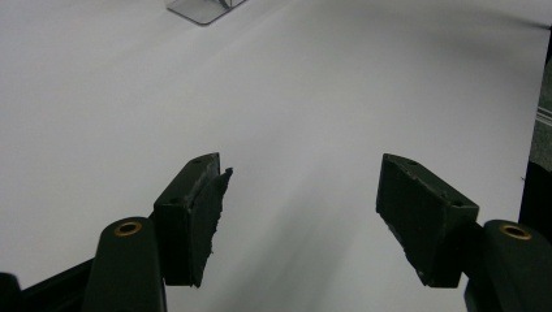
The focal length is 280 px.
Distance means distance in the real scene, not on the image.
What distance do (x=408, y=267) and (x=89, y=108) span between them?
0.253 m

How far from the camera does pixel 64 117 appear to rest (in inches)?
8.36

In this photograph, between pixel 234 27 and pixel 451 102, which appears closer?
pixel 451 102

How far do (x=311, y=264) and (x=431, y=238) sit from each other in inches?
4.10

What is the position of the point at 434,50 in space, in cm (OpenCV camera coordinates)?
(16.3, -11.0, 29.0)

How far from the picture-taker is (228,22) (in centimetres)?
29.2

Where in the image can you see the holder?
(203, 9)

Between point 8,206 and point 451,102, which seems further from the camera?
point 451,102

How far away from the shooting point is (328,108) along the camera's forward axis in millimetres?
235

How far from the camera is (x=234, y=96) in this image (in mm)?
235

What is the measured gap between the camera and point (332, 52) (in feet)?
0.903

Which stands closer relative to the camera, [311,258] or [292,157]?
[311,258]

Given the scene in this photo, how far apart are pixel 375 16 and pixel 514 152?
0.198 m

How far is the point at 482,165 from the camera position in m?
0.214

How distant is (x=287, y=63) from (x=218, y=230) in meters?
0.166

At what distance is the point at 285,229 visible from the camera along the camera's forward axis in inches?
6.94

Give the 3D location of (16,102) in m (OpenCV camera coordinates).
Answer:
(-0.201, -0.042, 0.217)

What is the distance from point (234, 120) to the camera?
222 mm
